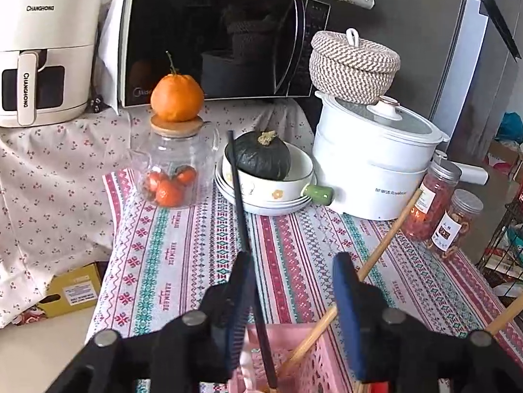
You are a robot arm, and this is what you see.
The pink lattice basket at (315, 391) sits 19.6 centimeters from the camera.
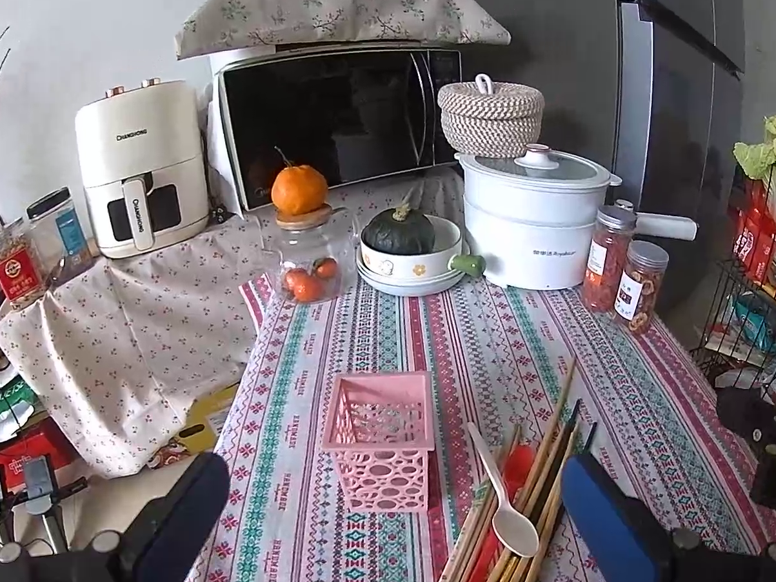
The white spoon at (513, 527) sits 28.2 centimeters from the camera.
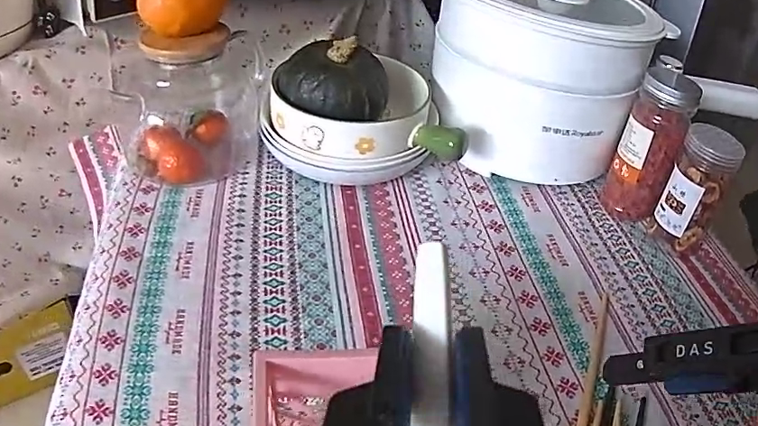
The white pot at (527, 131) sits 50.2 centimeters from the camera.
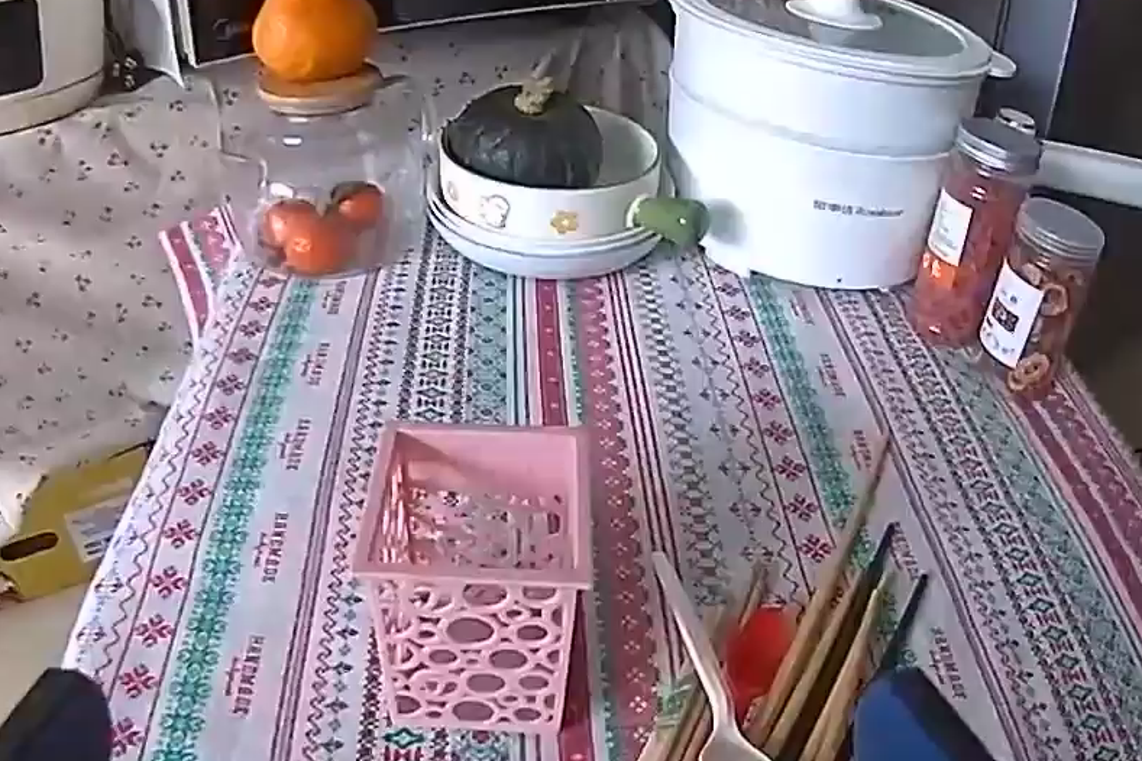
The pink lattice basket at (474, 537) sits 34.6 centimeters from the camera.
